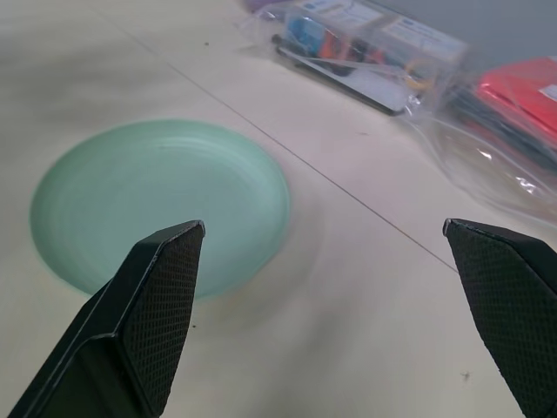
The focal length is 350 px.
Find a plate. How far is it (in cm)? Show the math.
Pixel: (157, 204)
Opposite edges: (31, 202), (289, 213)
Span in the image = √((289 − 31)² + (213 − 202)²) = 258 px
True span ≈ 20.1 cm
Distance from the camera = focal length × true span ÷ span in the image = 350 × 20.1 ÷ 258 = 27.3 cm
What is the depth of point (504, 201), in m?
0.363
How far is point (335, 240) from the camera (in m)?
0.303
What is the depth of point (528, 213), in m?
0.352
